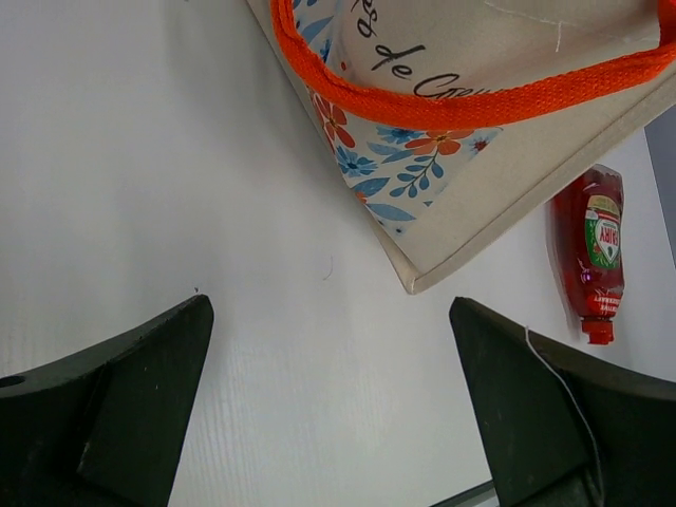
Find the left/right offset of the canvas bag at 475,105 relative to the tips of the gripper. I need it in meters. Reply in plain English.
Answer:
To be in line with the canvas bag at 475,105, the fingertips should slide 0.066 m right.
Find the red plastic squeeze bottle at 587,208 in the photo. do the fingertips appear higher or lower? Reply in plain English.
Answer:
The fingertips are lower in the photo.
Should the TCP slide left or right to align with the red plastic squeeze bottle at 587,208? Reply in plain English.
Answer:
To line up with the red plastic squeeze bottle at 587,208, the gripper must shift right.
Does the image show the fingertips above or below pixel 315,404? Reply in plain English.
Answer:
The fingertips appear above pixel 315,404 in the image.
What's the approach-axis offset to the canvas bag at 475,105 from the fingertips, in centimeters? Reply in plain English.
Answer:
The remaining forward travel before the fingers are even with the canvas bag at 475,105 is 10.1 cm.
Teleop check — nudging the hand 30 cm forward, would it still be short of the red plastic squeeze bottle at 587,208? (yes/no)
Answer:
No
